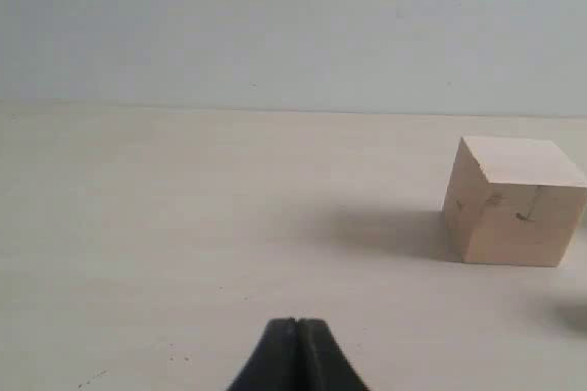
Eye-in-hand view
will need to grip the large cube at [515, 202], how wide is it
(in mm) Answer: approx. 114 millimeters
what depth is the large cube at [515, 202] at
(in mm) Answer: approx. 386 millimeters
